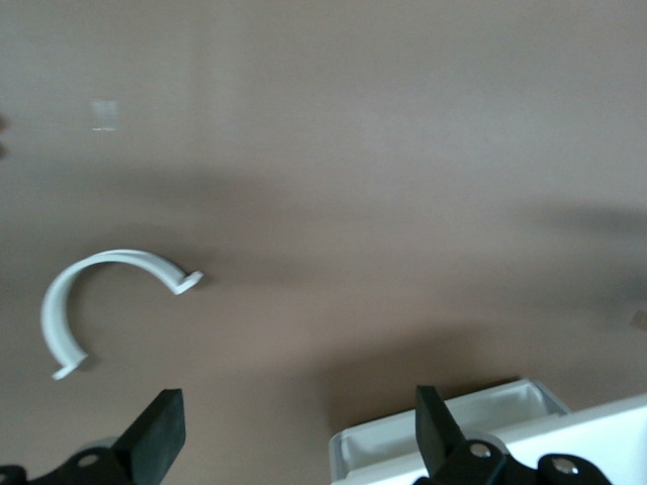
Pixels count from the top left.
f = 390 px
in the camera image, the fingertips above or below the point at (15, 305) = Below.
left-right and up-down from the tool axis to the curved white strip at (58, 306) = Left by 28.9cm and down by 2.8cm.
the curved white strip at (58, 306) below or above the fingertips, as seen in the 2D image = Above.
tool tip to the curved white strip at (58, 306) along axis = 26.6cm.
